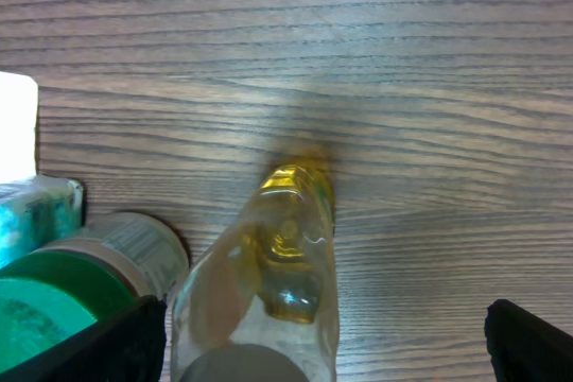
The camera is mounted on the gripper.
<question>Check whether the green lid lies right of the TCP.
(a) No (b) Yes</question>
<answer>(a)</answer>
<question>How far forward along the tool axis does the green packet sit relative to the gripper's fingertips?
(a) 81 millimetres (b) 349 millimetres (c) 168 millimetres (d) 39 millimetres</question>
<answer>(a)</answer>
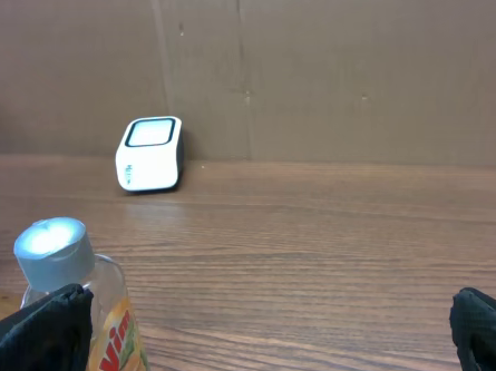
<question>Check whether the bottle lies right of the TCP.
(a) Yes (b) No</question>
<answer>(b)</answer>
<question>How far forward along the tool axis does the bottle sit relative to the gripper's fingertips?
(a) 62 millimetres (b) 25 millimetres (c) 39 millimetres (d) 97 millimetres</question>
<answer>(a)</answer>
